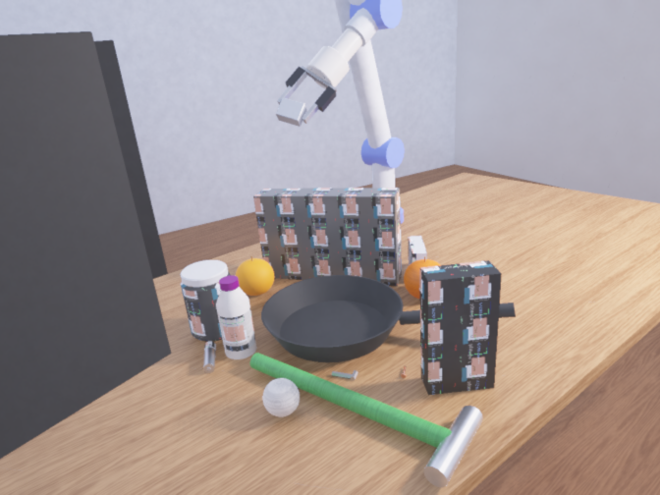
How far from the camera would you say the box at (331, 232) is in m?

0.945

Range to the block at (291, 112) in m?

0.962

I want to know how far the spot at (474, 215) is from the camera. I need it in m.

1.288

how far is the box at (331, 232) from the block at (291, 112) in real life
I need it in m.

0.258

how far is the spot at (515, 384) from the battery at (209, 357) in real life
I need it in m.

0.451

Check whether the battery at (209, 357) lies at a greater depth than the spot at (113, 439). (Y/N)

Y

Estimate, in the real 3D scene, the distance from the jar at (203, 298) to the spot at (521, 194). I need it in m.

1.025

